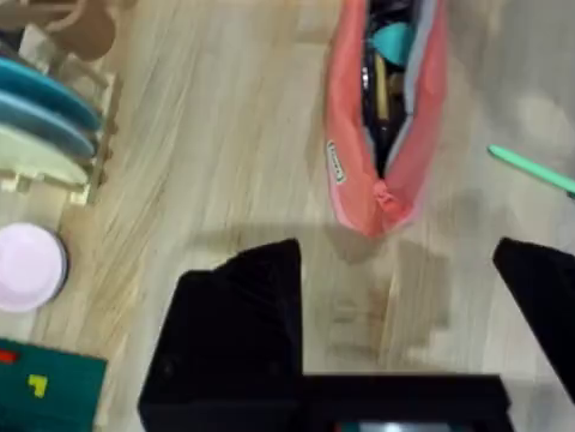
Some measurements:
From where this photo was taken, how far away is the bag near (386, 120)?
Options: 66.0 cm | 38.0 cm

38.0 cm

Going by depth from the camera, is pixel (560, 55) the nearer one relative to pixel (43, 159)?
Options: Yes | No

No

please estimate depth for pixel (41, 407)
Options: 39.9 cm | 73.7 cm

39.9 cm

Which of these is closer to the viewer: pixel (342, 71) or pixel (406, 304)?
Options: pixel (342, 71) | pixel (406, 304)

pixel (342, 71)

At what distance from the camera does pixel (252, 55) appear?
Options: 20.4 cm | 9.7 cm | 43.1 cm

43.1 cm

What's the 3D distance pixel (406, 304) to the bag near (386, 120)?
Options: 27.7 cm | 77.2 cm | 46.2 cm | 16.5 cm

16.5 cm

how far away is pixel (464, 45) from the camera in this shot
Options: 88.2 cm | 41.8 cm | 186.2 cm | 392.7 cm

41.8 cm

